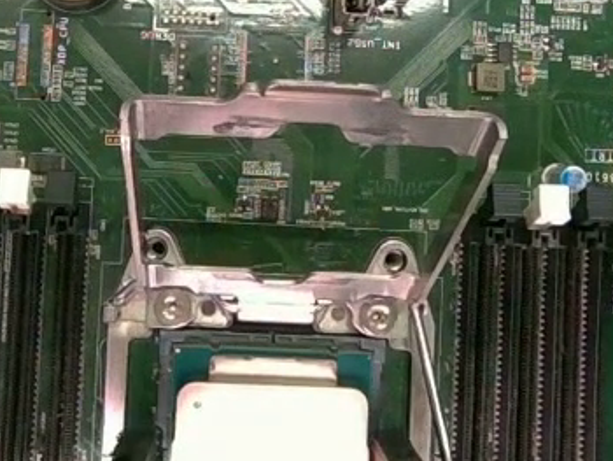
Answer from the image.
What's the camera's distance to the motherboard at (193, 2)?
0.160 m
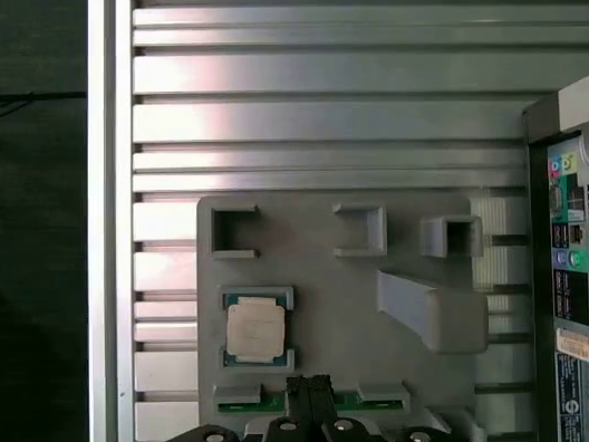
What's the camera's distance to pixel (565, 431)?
0.344 m
